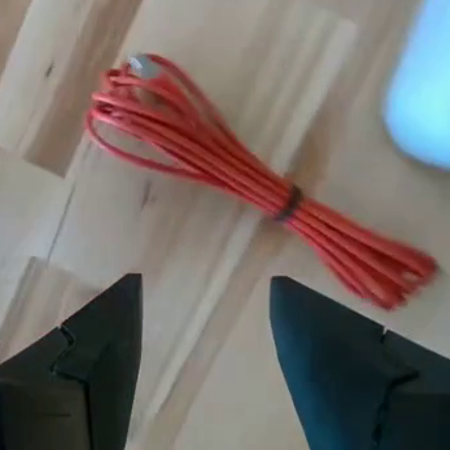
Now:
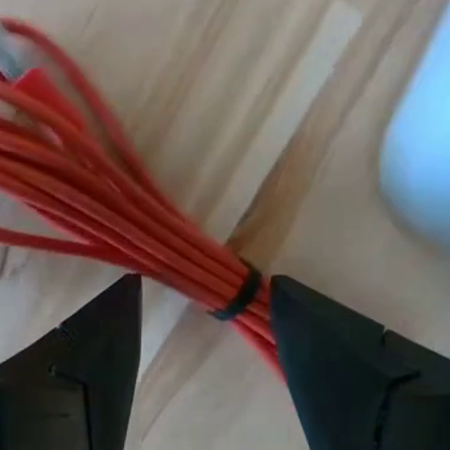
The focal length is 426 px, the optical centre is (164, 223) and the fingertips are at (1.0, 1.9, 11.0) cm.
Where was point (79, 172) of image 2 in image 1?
[192, 126]
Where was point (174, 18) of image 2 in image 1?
[242, 36]
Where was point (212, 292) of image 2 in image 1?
[271, 203]
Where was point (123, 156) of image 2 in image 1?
[214, 118]
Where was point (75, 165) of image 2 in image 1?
[186, 125]
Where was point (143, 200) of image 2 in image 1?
[228, 140]
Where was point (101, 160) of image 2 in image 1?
[200, 121]
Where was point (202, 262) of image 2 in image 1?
[265, 183]
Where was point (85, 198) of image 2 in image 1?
[195, 140]
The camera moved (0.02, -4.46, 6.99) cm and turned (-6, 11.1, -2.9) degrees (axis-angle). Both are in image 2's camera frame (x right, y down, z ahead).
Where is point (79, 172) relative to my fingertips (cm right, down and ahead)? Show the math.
Match in image 1: (192, 126)
Lens distortion: small
Without the rotation = (192, 126) rotated by (6, -11.1, 2.9) degrees = (115, 77)
Parallax in y = 77 - 172 = -95 px
Pixels from centre = 77 - 223 = -146 px
Depth = (focal length * move down - pixels from centre * move ahead) / parallax = (426 * (-4.46) - (-146) * 6.99) / (-95) = (-1899.96 - (-1020.54)) / (-95) = -879.42 / (-95) = 9.3 cm
Right of the camera = (x - centre x) * depth / focal length = (79 - 164) * 9.3 / 426 = -1.9 cm
Down from the camera = (y - centre y) * depth / focal length = (172 - 223) * 9.3 / 426 = -1.1 cm
Offset = (right, down, depth) - fingertips = (-1.9, -1.1, 9.3) - (1.0, 1.9, 11.0) = (-2.9, -3.0, -1.7) cm
Between the fingers? no
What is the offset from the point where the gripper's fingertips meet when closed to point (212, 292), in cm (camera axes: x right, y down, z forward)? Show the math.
Match in image 1: (271, 203)
Lens distortion: small
Without the rotation = (271, 203) rotated by (6, -11.1, 2.9) degrees = (189, 162)
Parallax in y = 162 - 292 = -130 px
Pixels from centre = 162 - 223 = -61 px
Depth = (focal length * move down - pixels from centre * move ahead) / parallax = (426 * (-4.46) - (-61) * 6.99) / (-130) = (-1899.96 - (-426.39)) / (-130) = -1473.57 / (-130) = 11.3 cm
Right of the camera = (x - centre x) * depth / focal length = (212 - 164) * 11.3 / 426 = 1.3 cm
Down from the camera = (y - centre y) * depth / focal length = (292 - 223) * 11.3 / 426 = 1.8 cm
Offset = (right, down, depth) - fingertips = (1.3, 1.8, 11.3) - (1.0, 1.9, 11.0) = (0.3, -0.1, 0.3) cm
Between the fingers? yes
